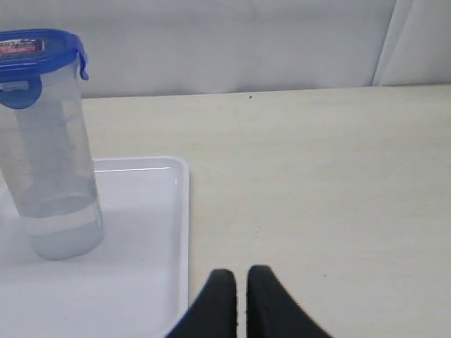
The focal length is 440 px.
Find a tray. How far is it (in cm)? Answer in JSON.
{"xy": [11, 304], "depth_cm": 34.8}
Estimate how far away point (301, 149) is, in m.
0.55
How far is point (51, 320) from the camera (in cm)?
33.5
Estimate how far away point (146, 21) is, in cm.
63.0
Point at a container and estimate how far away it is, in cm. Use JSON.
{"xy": [19, 75], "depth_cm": 28.1}
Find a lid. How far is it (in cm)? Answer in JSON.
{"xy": [14, 55], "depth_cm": 29.0}
